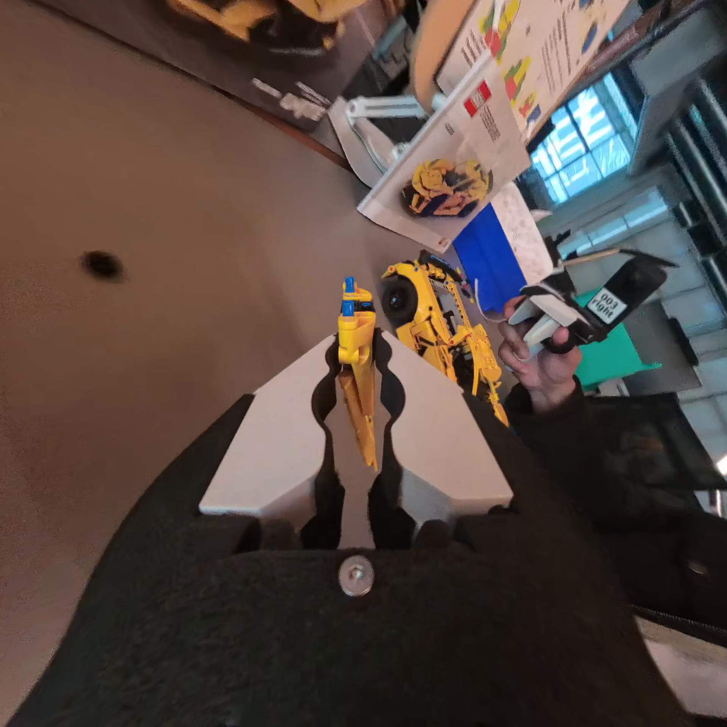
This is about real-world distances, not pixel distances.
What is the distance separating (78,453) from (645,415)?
5.633ft

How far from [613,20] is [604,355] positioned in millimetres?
1218

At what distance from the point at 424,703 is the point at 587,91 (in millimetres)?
7393

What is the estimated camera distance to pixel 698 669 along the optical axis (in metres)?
0.314

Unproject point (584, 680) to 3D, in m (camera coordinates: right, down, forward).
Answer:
(0.029, 0.041, 0.040)

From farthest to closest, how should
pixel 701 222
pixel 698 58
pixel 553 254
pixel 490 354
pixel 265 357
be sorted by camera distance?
pixel 701 222 > pixel 698 58 > pixel 553 254 > pixel 490 354 > pixel 265 357

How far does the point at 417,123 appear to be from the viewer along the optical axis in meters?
0.789

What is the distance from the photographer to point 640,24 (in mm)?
2938

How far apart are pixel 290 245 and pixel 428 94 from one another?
0.243 meters

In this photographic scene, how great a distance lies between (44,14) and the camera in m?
0.177

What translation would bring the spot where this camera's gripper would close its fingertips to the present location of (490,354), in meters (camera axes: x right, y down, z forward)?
(0.148, 0.004, 0.202)

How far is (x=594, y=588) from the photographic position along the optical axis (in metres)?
0.052

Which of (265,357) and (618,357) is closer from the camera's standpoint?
(265,357)

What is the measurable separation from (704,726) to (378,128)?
0.868 meters

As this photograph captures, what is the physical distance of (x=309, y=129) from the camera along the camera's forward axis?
1.162 ft

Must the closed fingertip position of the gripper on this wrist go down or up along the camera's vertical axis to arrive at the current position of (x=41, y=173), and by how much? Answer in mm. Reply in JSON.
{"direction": "up", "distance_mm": 78}

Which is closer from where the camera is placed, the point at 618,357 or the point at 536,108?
the point at 536,108

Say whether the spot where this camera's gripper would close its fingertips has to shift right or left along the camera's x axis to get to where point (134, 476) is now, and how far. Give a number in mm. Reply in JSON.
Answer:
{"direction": "left", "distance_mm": 101}

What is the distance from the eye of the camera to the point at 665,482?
3.503 ft

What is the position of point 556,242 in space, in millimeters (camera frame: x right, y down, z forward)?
(1878, -1180, 2975)

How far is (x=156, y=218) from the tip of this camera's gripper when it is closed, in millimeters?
149

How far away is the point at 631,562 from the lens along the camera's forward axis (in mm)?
406

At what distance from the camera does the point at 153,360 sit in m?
0.156

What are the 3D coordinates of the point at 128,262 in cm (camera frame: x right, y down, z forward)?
(-12.6, -5.4, 16.3)

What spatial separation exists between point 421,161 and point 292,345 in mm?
285

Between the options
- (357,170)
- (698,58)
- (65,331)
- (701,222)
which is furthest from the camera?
(701,222)

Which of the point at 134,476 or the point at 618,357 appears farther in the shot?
the point at 618,357
